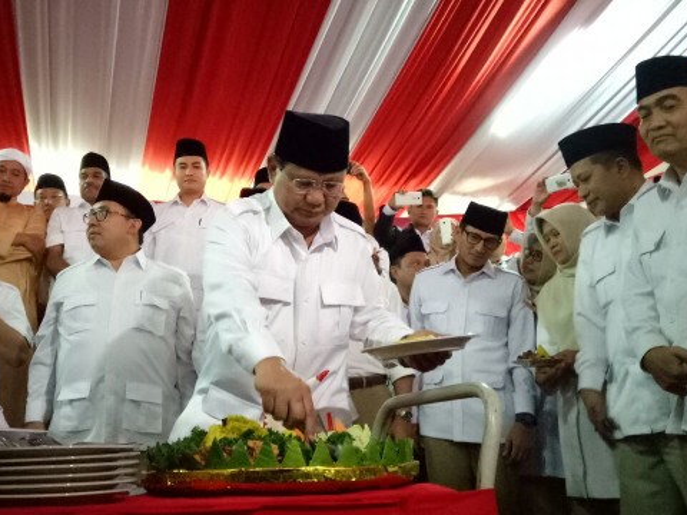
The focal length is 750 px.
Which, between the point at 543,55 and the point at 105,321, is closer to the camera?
the point at 105,321

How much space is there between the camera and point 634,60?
573 cm

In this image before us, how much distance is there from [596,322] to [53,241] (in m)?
2.84

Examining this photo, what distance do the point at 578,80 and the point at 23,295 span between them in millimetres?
4403

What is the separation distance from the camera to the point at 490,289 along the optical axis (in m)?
3.62

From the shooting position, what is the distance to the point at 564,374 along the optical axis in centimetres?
301

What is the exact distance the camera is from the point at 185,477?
1.15 metres

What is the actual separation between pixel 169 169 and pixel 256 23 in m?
1.91

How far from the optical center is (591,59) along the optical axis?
5.75 meters

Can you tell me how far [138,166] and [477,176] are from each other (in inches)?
126

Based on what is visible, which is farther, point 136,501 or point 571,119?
point 571,119

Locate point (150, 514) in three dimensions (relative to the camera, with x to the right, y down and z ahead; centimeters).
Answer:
(-26, 34, 100)

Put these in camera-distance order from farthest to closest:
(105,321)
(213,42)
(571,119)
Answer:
(571,119) > (213,42) > (105,321)

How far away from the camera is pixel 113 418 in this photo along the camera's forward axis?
2.97 meters

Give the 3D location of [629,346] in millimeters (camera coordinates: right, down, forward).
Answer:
(943, 296, 2540)

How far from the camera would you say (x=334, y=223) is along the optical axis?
233cm

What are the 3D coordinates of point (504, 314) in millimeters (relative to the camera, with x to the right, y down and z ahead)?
(754, 265, 3575)

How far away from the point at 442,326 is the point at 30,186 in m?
4.35

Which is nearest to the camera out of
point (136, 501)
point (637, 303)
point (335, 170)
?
point (136, 501)

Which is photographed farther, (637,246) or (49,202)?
(49,202)

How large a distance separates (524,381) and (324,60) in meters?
3.13

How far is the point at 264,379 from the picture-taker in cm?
145

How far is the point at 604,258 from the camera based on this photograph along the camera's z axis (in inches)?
112
